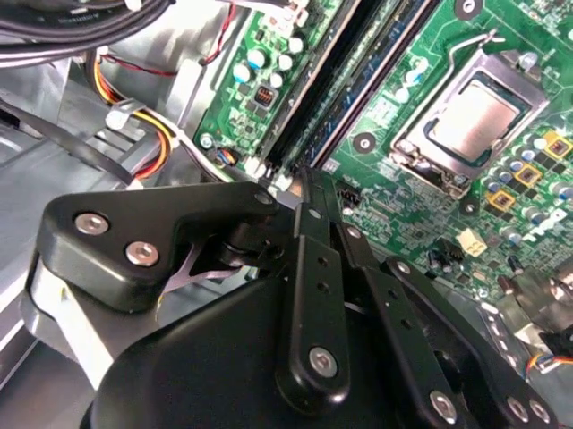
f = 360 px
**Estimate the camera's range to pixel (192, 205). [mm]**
Approximately 97 mm

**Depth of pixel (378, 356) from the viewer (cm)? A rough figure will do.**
Approximately 8 cm

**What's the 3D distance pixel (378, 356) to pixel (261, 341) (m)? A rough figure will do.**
Approximately 0.03 m

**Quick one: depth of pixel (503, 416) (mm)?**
Approximately 77 mm

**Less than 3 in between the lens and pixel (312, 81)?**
No

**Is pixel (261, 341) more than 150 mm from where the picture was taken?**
No

